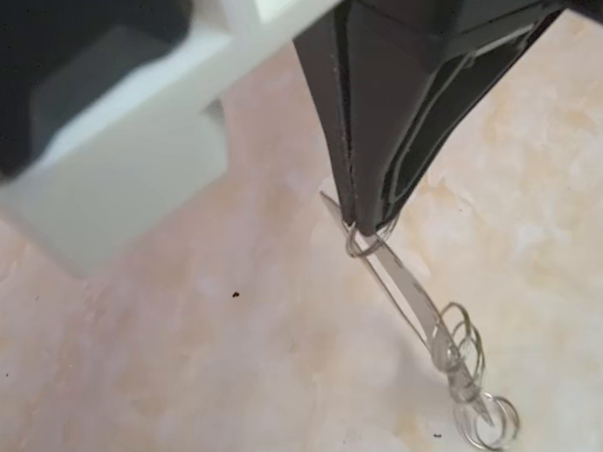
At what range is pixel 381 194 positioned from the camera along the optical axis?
152mm

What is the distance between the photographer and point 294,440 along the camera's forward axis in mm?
327

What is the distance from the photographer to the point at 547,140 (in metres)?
0.35

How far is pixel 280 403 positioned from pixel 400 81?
25.4cm

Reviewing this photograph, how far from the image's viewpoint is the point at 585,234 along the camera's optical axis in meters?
0.33

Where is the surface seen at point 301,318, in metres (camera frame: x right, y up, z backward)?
(0.001, -0.049, -0.354)

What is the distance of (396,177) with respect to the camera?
15.2cm

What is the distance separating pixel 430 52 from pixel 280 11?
0.04 m

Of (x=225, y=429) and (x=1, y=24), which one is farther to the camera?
(x=225, y=429)

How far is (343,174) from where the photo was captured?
0.507 ft

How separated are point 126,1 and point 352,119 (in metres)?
0.08

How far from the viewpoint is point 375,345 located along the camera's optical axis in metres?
0.33

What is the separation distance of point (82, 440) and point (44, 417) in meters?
0.03

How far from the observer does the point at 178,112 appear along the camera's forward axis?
0.222ft

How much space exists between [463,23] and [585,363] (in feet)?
0.83

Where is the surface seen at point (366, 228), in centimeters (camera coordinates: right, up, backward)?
(1.9, 0.0, -16.6)

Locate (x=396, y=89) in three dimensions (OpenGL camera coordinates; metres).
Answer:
(0.020, 0.026, -0.117)

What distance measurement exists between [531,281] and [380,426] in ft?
0.36

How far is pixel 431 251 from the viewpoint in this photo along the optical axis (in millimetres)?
348

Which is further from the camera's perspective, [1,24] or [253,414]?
[253,414]
